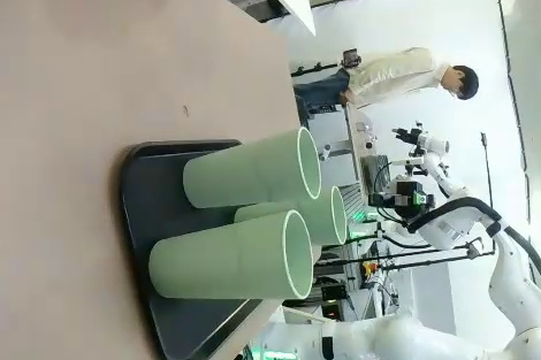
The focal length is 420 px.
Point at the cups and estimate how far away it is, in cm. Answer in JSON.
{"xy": [235, 255], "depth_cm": 37.4}
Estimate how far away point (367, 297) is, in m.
2.698
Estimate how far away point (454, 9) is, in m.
2.921
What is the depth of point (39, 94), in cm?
28.9
